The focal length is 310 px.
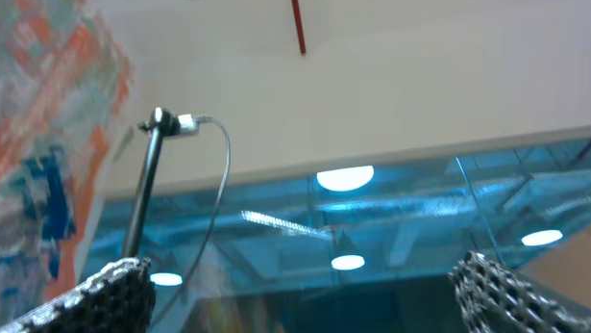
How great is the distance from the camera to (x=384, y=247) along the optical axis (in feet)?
5.163

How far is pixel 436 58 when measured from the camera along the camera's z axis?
1.493 meters

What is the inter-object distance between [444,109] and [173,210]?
1500mm

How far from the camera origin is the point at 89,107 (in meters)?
1.451

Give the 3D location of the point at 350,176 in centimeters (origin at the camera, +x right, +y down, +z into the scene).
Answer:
(27.1, 5.0, 154.7)

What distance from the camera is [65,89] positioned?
131.9 cm

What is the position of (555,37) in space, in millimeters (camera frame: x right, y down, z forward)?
(1196, -593, 1422)

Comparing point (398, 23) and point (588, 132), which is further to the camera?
point (398, 23)

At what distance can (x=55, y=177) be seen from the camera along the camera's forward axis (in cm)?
123.4

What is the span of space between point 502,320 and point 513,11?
1.913 metres

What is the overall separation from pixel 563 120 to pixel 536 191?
0.394m

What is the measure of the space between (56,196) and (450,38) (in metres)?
1.885

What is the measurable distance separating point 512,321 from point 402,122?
4.712 ft

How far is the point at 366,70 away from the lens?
1.535 metres

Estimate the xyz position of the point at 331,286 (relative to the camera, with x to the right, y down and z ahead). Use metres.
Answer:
(0.179, 0.601, 1.564)

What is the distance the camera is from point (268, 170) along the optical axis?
1.470 m

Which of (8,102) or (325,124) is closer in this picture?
(8,102)

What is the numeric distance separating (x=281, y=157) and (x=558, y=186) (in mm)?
1366

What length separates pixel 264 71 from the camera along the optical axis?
163.6 centimetres

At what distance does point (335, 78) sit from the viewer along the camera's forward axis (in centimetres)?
155.2

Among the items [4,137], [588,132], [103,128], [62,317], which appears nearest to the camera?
[62,317]

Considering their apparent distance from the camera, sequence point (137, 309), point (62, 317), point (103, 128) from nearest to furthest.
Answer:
point (62, 317)
point (137, 309)
point (103, 128)

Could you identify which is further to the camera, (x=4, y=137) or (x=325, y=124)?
(x=325, y=124)
